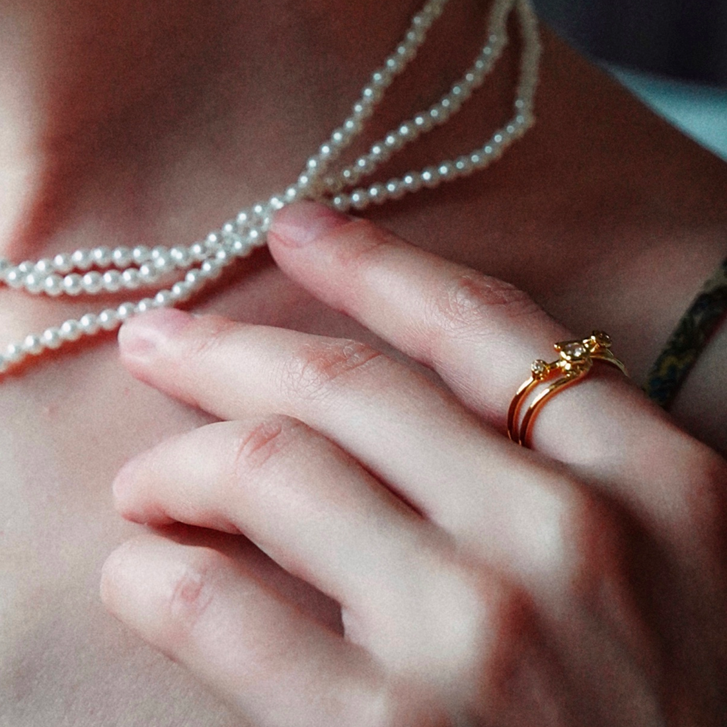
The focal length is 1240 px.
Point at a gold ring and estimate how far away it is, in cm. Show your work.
Position in the image: (566, 373)
Endpoints: (507, 423), (606, 334)
Apparent span = sqrt((606 - 507)^2 + (423 - 334)^2) = 133 px
Physical span: about 1.9 cm
Distance = focal length * physical span / apparent span = 1240 * 1.9 / 133 = 17.7 cm
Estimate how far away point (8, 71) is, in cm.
18.8
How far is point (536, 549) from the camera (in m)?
0.162
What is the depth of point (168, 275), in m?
0.195
